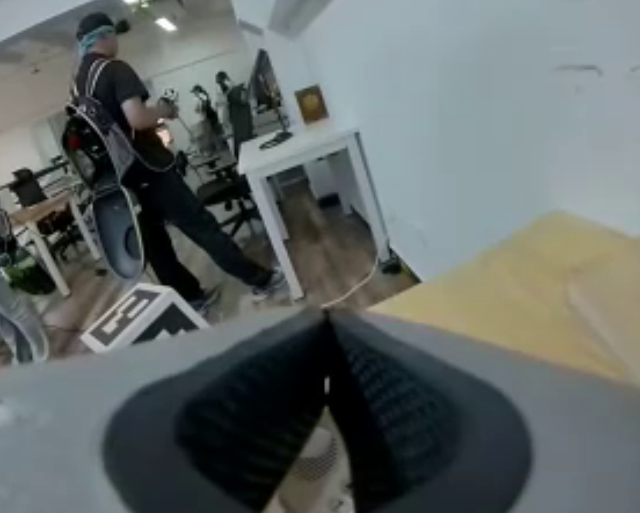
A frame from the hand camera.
From where this photo was taken, how far away is the surface at [193, 12]?
A) 7.42 m
B) 31.92 m
C) 15.39 m
D) 3.58 m
=> D) 3.58 m
From where this photo was taken, how far away is the surface at [395, 249]?
A) 3.39 m
B) 1.86 m
=> B) 1.86 m
From where this photo was taken, how far away is the surface at [281, 191]?
A) 15.01 m
B) 7.25 m
C) 3.50 m
=> C) 3.50 m
